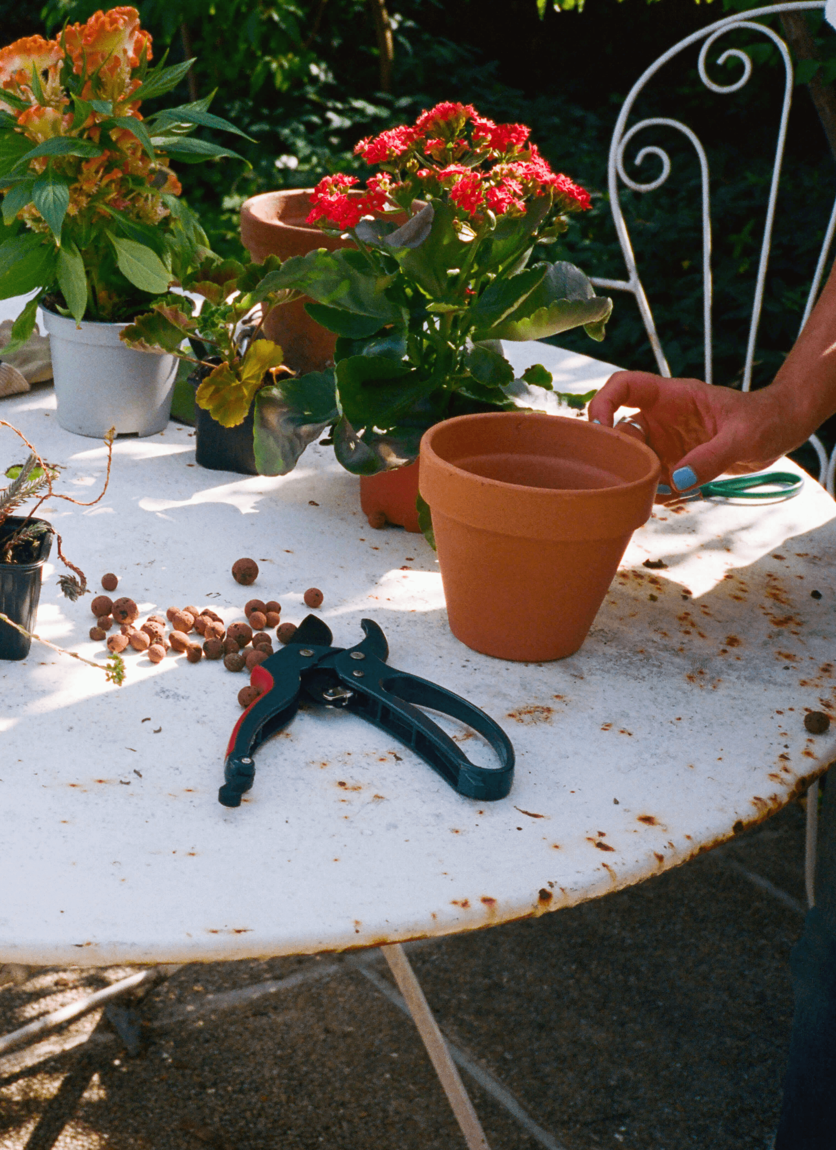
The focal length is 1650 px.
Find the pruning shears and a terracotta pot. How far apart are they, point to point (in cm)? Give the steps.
Pruning shears: at (367, 700), depth ≈ 96.2 cm
Terracotta pot: at (530, 524), depth ≈ 97.9 cm
Gap across the image ≈ 14.1 cm
Depth gap = 97.9 - 96.2 = 1.7 cm
Straight-line distance = sqrt(gap across the image^2 + depth gap^2) = sqrt(14.1^2 + 1.7^2) = 14.2 cm
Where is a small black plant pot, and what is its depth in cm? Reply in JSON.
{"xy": [223, 442], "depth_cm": 126.2}
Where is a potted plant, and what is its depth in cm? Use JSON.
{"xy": [428, 293], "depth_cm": 111.9}
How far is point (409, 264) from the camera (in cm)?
108.6
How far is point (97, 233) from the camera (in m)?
1.207
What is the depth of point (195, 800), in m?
0.884
